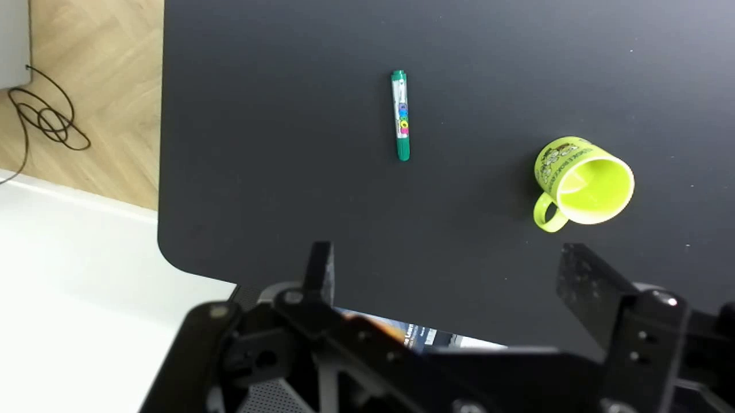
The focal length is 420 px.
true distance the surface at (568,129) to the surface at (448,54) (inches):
7.5
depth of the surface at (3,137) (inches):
55.6
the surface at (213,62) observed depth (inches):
21.8
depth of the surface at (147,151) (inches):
54.7
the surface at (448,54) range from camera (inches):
21.0
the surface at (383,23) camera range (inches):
20.5
